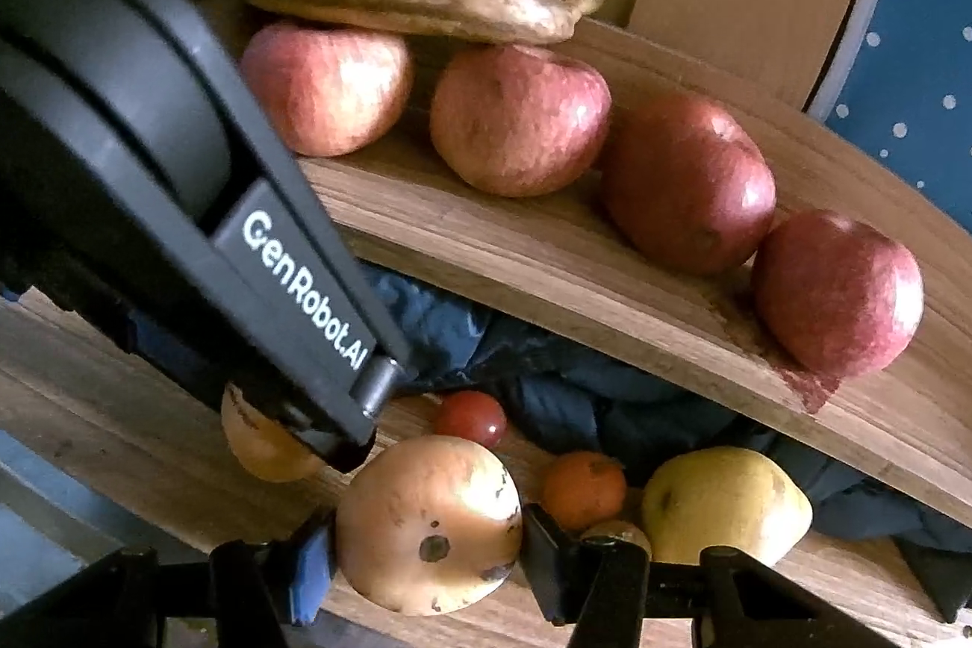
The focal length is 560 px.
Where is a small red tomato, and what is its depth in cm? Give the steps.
Position in the image: (469, 415)
Edge pixels: (437, 407), (508, 426)
Size in the image = sqrt((508 - 437)^2 + (426 - 407)^2) = 73 px
True size: about 2.7 cm
Depth = focal length * true size / size in the image = 560 * 2.7 / 73 = 20.7 cm
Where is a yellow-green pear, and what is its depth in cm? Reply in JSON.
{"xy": [722, 502], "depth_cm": 16.2}
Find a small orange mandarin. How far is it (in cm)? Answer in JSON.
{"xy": [584, 489], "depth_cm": 18.7}
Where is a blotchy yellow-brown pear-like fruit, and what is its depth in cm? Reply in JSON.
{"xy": [431, 524], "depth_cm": 12.1}
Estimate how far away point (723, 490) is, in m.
0.16
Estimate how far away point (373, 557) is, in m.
0.12
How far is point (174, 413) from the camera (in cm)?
19.8
